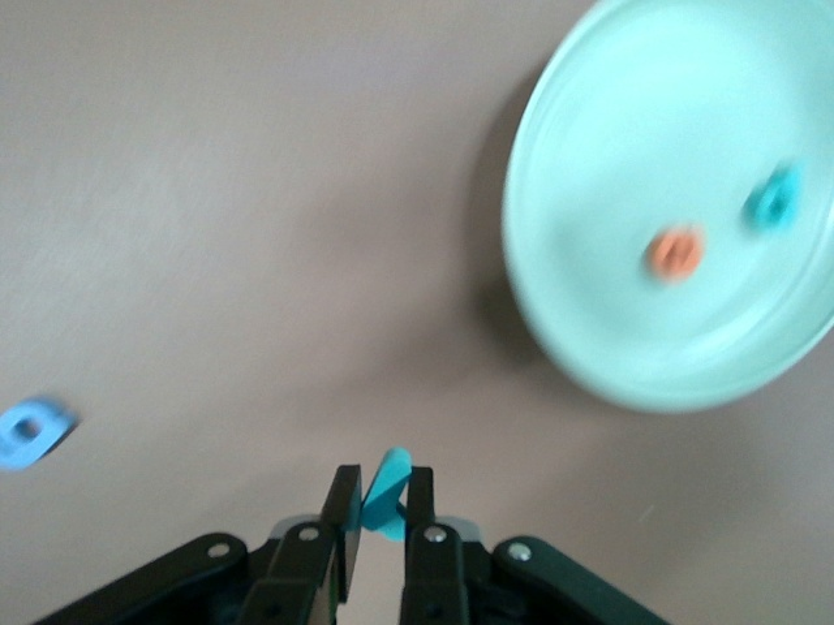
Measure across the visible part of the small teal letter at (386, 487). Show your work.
True span ≈ 2.4 cm
Edges: (380, 534), (391, 450)
Span in the image = √((391 - 380)² + (534 - 450)²) = 85 px
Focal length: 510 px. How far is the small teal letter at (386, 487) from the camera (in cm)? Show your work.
Distance from the camera = focal length × true span / span in the image = 510 × 2.4 / 85 = 14.4 cm
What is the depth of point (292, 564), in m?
0.107
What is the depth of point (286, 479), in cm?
25.5
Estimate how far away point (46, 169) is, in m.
0.210
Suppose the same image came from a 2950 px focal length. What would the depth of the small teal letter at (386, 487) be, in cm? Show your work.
Distance from the camera = focal length × true span / span in the image = 2950 × 2.4 / 85 = 83.3 cm
